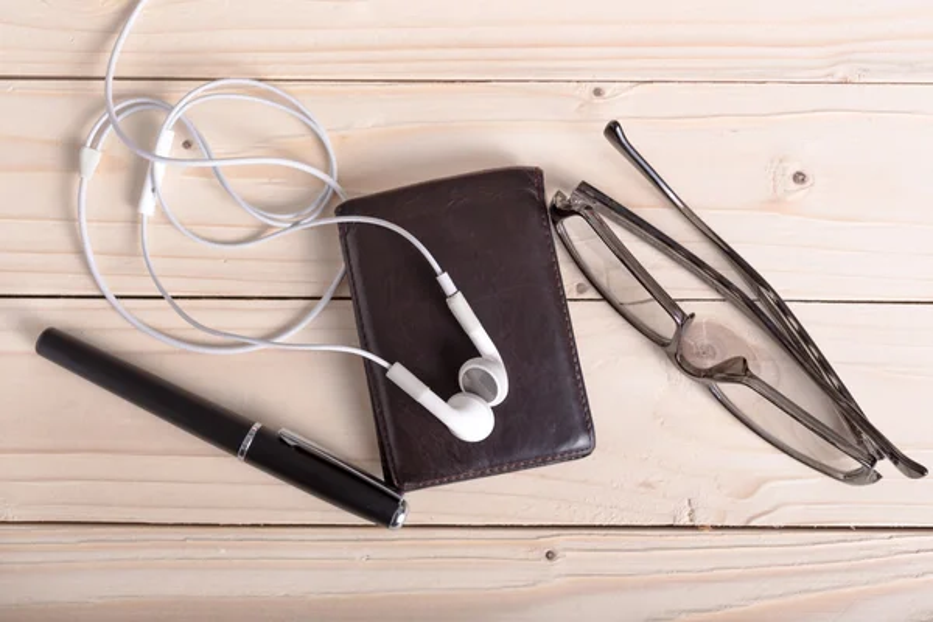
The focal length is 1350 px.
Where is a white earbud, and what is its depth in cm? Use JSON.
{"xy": [489, 359], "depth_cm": 42.6}
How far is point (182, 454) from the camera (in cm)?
45.3
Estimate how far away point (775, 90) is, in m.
0.461
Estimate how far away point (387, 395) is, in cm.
43.6
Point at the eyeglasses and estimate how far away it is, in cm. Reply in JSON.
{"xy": [719, 330], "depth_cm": 45.7}
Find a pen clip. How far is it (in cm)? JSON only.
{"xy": [331, 459], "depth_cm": 44.1}
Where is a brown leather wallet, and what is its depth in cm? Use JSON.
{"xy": [437, 345], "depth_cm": 43.5}
